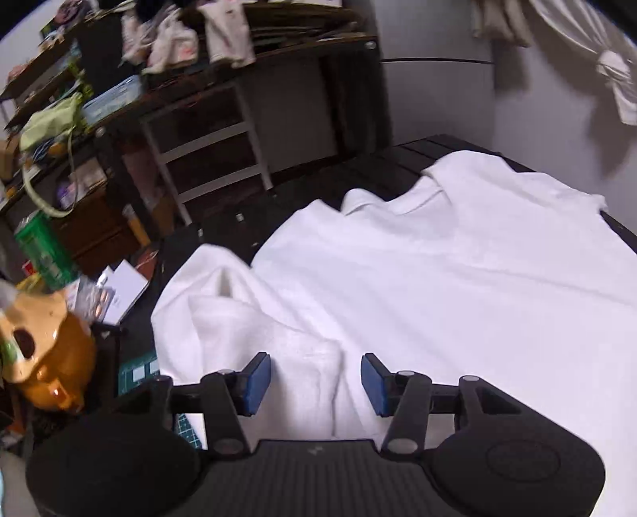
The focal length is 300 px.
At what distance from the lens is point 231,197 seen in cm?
129.3

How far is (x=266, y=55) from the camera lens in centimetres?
66.2

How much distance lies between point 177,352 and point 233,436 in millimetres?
109

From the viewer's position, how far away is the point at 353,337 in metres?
0.195

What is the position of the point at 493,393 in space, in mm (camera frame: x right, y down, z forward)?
(58, 34, 79)

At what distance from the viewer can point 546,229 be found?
23.0 centimetres

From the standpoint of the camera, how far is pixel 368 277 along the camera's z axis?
23.5 centimetres

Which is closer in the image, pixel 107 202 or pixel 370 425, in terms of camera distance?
pixel 370 425

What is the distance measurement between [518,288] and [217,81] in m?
0.908

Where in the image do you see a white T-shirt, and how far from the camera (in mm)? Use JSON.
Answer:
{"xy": [458, 278], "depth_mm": 214}

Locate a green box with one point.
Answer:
[40,246]

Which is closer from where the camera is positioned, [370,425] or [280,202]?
[370,425]

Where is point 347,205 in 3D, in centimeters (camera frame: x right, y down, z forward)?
(3.3, -8.9, 30.2)

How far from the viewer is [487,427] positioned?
0.207 ft

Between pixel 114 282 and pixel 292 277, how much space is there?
0.235m

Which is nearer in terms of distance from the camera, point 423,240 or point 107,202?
point 423,240

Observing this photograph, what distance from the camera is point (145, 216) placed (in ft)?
2.939

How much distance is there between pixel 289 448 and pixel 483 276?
0.209 metres

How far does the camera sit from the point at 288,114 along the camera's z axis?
126.9cm

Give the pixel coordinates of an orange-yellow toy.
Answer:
[43, 358]

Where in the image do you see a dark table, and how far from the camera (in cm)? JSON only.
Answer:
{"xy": [382, 166], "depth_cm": 40.1}
